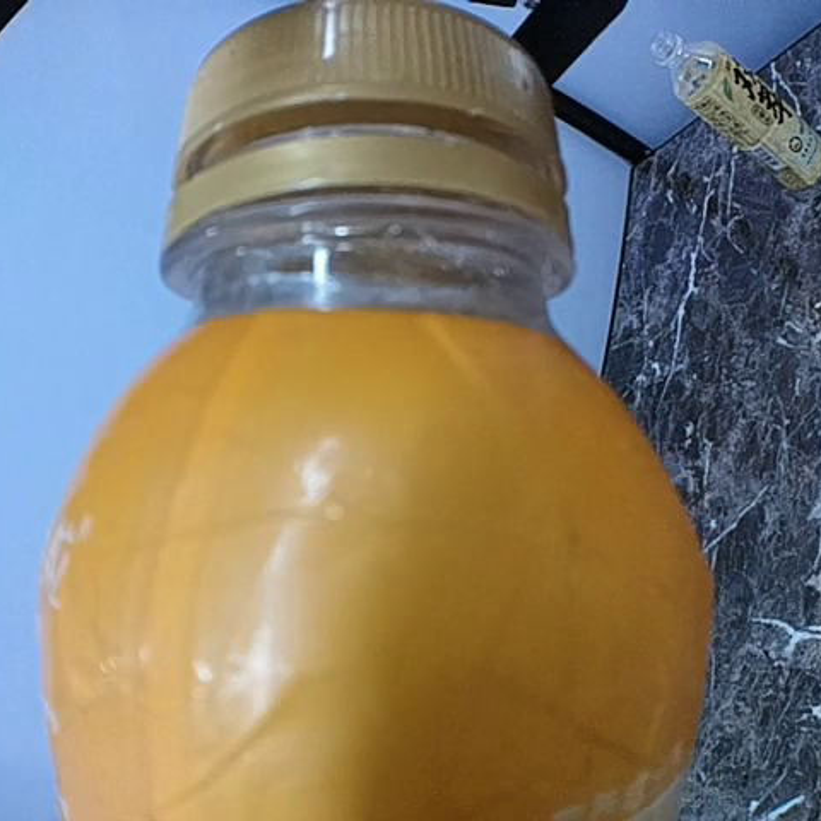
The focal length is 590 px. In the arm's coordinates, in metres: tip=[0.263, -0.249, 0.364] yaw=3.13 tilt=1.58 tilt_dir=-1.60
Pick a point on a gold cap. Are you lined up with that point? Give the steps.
Gold cap: at (341, 94)
Where the gripper would land if lowered vertically: right of the picture
Gap right in the picture ≈ 0.086 m (measured in the arm's xy plane; from this camera angle, the point appears left of the landing spot)
Gap up in the picture ≈ 0.006 m
Picture right, in the arm's axes = (cos(yaw), sin(yaw)) = (cos(3.13), sin(3.13)) = (-1.000, 0.012)
Picture up, in the arm's axes = (-sin(yaw), cos(yaw)) = (-0.012, -1.000)
Move = gap right × picture right + gap up × picture up = 0.086 × (-1.000, 0.012) + 0.006 × (-0.012, -1.000) = (-0.086, -0.005) m
Goal = tip + move = (0.263, -0.249) + (-0.086, -0.005) = (0.177, -0.254) m
Distance to move = √((-0.086)² + (-0.005)²) = 0.086 m
Lined up (within 0.02 m)? 0.086 ≥ 0.02, so no
